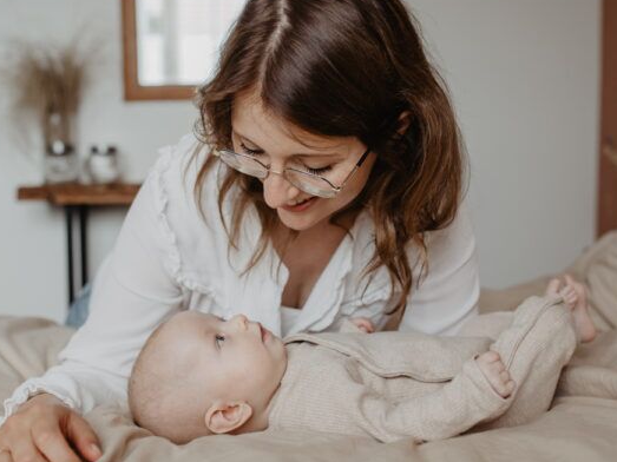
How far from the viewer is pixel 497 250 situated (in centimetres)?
466

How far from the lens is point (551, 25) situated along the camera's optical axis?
4569 millimetres

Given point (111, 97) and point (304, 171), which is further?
point (111, 97)

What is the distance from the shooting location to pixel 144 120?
14.5 ft

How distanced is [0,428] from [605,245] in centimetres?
170

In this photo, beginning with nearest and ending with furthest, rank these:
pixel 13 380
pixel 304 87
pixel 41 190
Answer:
pixel 304 87 → pixel 13 380 → pixel 41 190

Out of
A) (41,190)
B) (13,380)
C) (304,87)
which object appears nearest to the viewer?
(304,87)

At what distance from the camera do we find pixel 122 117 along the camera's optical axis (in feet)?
14.5

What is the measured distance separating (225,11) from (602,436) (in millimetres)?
3690

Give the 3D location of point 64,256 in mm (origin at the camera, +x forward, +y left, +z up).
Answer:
(4530, 1280, -133)

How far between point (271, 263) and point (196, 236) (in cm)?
15

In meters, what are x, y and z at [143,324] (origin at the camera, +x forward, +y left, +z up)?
(1.51, 0.29, -0.16)

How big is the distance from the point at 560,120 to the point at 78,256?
263 centimetres

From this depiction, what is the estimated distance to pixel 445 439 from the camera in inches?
46.5

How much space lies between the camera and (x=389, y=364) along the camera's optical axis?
1.37 m

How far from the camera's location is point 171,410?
1.31 meters

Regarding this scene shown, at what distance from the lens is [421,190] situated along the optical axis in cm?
150

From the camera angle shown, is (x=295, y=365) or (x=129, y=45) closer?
(x=295, y=365)

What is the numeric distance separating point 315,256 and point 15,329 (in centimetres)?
69

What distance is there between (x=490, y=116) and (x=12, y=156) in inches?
97.9

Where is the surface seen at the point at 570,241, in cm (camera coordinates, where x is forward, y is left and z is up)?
(463, -138, -5)

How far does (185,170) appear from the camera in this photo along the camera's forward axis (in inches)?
61.2

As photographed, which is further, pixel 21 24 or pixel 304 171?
pixel 21 24
